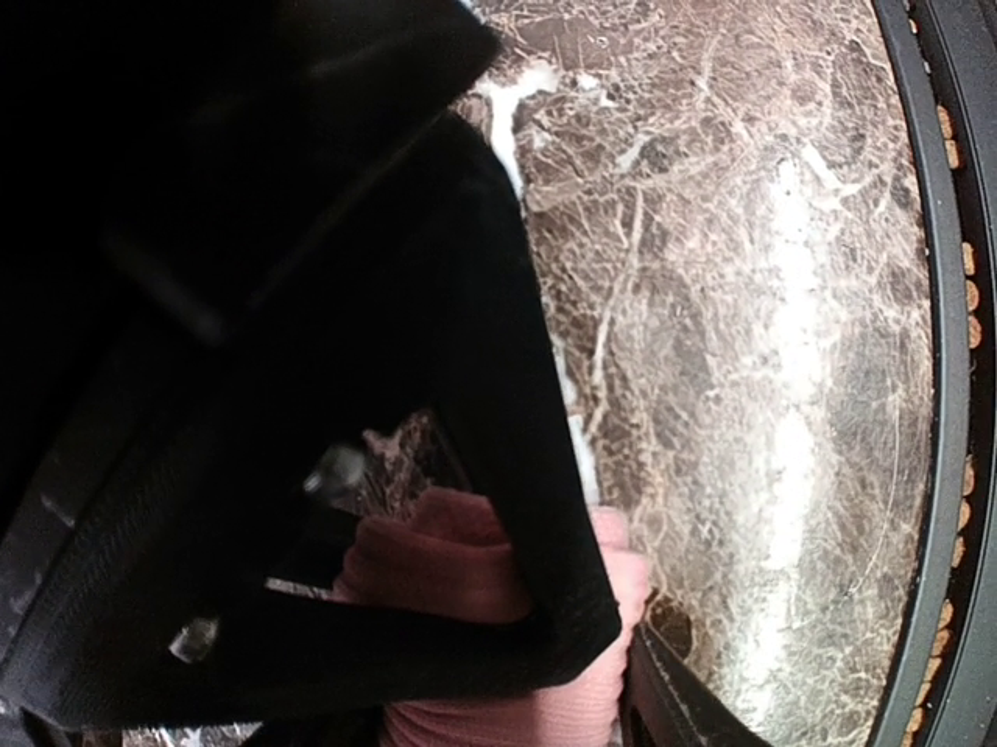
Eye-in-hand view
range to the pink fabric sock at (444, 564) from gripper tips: 37 millimetres
